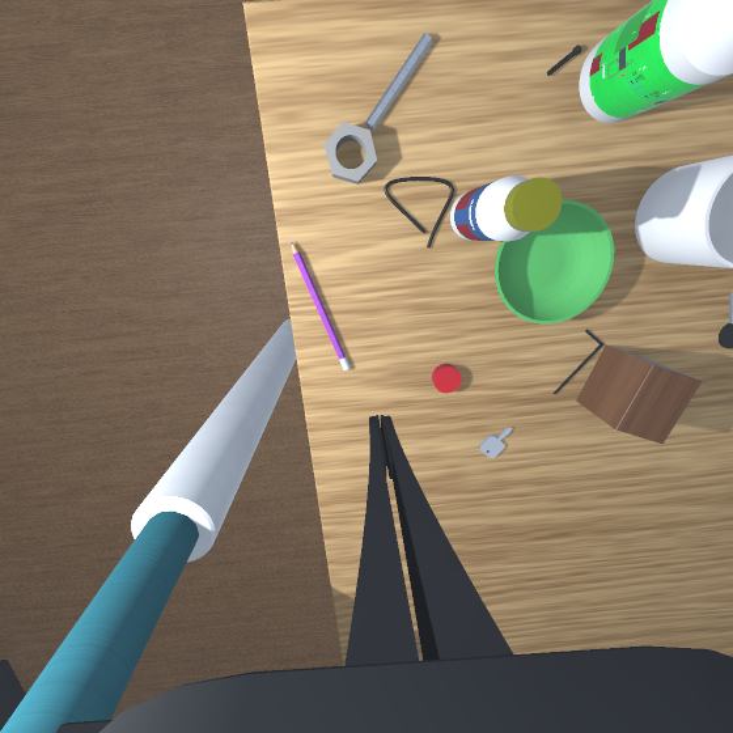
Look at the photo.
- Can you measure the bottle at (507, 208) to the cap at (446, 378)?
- 18.6 cm
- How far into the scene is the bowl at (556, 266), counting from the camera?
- 36.7 cm
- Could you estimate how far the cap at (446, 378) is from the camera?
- 39.1 cm
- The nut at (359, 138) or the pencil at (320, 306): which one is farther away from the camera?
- The pencil
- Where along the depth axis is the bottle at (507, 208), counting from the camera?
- 24.0 cm
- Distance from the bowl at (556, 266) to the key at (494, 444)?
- 19.2 cm
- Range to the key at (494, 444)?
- 42.5 cm
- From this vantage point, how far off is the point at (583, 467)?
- 44.3 cm
